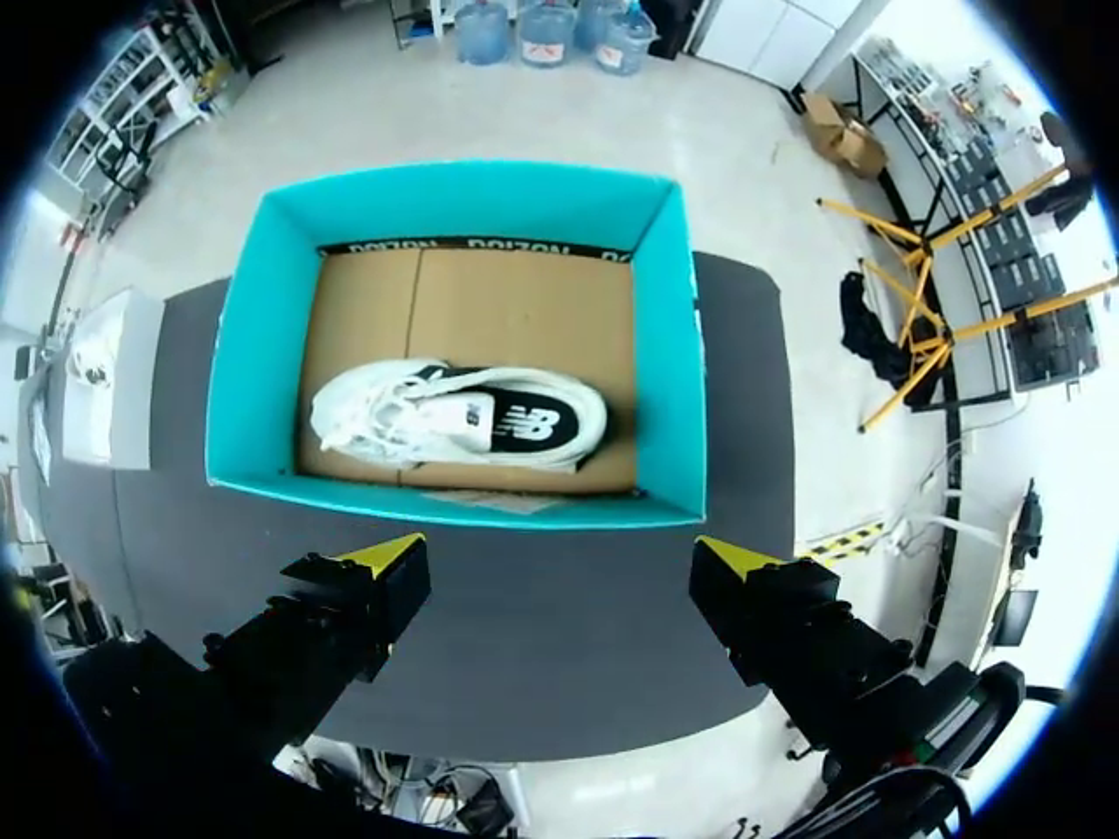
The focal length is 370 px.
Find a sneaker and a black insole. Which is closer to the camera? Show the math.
Sneaker: at (397, 415), depth ≈ 29.1 cm
Black insole: at (530, 420), depth ≈ 33.5 cm
Depths: 29.1 < 33.5
Closer: sneaker
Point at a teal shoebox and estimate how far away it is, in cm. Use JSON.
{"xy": [604, 214], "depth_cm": 32.6}
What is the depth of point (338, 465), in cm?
35.3
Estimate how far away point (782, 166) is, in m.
1.448
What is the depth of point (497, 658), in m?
0.357
